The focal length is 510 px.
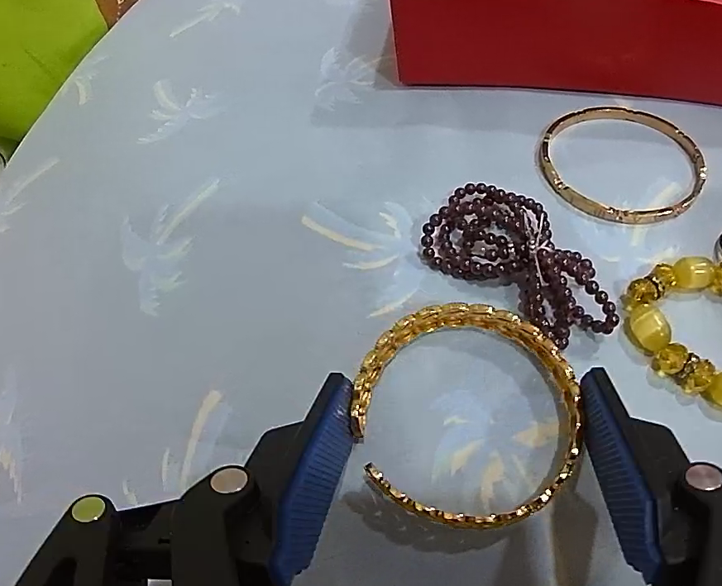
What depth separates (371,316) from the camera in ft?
0.47

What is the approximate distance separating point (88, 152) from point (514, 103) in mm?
189

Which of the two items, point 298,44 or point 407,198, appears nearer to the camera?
point 407,198

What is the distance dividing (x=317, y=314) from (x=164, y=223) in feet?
0.24

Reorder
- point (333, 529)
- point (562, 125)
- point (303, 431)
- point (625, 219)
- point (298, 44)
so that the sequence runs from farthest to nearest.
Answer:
point (298, 44)
point (562, 125)
point (625, 219)
point (333, 529)
point (303, 431)

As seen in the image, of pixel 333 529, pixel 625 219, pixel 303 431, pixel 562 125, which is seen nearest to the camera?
pixel 303 431

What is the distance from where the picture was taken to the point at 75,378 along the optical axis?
148 mm

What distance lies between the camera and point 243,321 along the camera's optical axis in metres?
0.15

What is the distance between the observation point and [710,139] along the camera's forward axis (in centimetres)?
15.6

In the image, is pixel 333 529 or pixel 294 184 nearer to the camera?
pixel 333 529

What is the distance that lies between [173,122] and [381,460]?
0.17 m

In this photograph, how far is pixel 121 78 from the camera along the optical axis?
0.23 m

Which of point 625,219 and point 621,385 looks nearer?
point 621,385

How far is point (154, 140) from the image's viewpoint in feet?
0.66

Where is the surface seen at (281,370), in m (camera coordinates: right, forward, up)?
(-0.022, 0.140, -0.022)

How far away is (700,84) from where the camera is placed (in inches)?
6.14

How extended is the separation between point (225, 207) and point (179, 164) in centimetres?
3.5

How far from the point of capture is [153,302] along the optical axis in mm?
158

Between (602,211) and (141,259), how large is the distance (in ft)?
0.51

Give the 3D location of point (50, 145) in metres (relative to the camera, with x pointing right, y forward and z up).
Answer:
(-0.161, 0.216, 0.068)

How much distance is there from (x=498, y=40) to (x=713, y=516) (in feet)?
0.55

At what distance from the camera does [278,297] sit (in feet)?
0.50

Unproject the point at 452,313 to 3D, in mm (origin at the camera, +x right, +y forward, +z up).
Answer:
(25, 136, -6)
